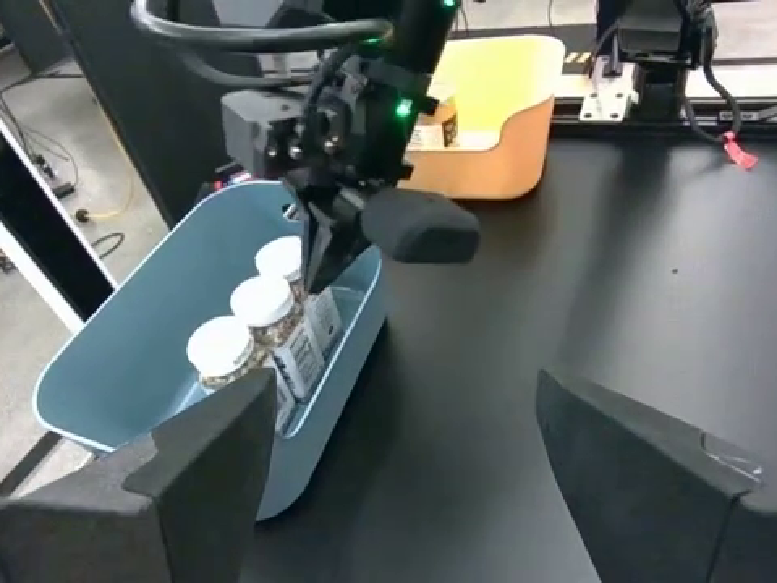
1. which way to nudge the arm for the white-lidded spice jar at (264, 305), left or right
Left
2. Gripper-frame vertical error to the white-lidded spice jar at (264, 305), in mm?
Down: 83mm
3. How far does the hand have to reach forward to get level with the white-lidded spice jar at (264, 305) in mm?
267mm
